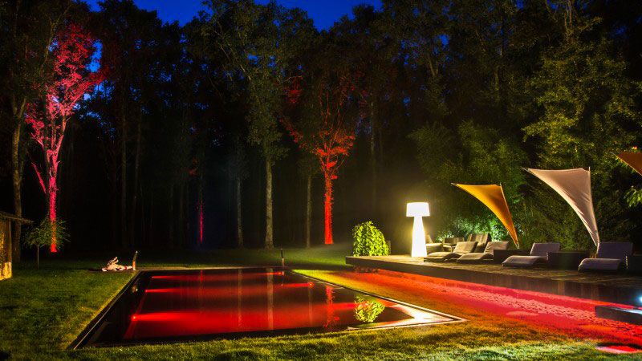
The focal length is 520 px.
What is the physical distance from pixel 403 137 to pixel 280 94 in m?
8.36

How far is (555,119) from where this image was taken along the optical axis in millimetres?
15719

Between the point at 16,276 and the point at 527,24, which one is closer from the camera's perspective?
the point at 16,276

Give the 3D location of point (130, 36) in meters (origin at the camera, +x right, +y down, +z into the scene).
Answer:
(-10.32, -7.80, 28.36)

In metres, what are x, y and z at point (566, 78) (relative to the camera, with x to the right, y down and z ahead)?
(7.33, -3.06, 15.66)

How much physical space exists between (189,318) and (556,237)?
11775 millimetres

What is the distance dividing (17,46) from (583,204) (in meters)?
19.7

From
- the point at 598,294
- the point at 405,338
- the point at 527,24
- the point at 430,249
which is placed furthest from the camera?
the point at 527,24

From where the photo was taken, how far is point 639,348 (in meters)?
5.49

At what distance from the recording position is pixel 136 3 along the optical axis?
28.8 metres

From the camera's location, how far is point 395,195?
3066 centimetres

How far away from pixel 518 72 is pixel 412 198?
31.9 ft

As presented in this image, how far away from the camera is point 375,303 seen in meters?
8.73

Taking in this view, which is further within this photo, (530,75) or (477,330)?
(530,75)

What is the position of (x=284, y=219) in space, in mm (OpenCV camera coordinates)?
(-2796, 2980, 40125)

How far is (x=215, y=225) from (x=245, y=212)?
549cm

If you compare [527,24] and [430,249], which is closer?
[430,249]

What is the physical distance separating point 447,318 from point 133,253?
21.6 meters

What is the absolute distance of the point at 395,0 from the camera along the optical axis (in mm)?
26484

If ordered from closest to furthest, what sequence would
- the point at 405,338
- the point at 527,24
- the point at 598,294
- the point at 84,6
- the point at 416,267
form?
the point at 405,338, the point at 598,294, the point at 416,267, the point at 527,24, the point at 84,6

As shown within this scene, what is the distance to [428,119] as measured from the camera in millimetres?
28375

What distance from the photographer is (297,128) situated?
30953mm

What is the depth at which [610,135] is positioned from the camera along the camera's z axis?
15266mm
